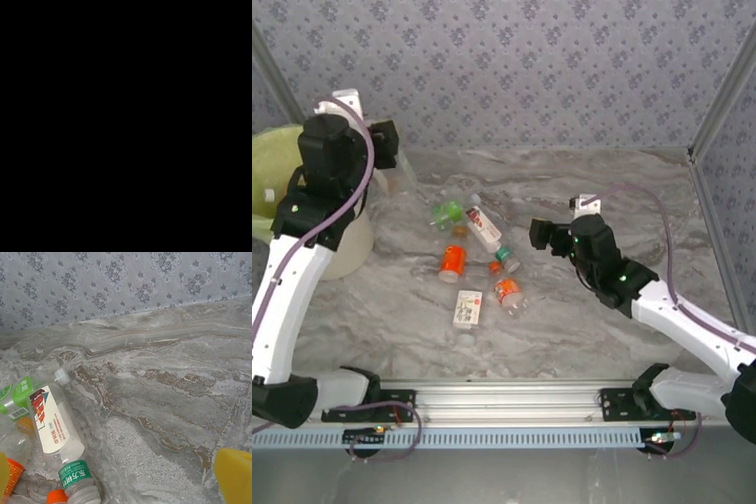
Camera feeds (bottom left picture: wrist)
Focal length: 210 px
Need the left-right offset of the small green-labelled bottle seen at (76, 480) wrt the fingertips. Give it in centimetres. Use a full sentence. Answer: The arm's lateral step to align the jaws with the small green-labelled bottle seen at (76, 480) is 4.2 cm to the left.
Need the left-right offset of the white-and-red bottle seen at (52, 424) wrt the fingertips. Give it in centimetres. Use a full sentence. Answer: The arm's lateral step to align the jaws with the white-and-red bottle seen at (52, 424) is 8.4 cm to the left.
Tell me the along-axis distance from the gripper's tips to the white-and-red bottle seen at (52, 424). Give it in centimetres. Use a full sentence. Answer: Only counting the approach direction, the white-and-red bottle seen at (52, 424) is forward of the fingertip plane by 18.4 cm.
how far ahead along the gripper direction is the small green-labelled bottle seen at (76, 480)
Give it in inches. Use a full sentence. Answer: The approach-axis offset between the TCP and the small green-labelled bottle seen at (76, 480) is 4.6 in.
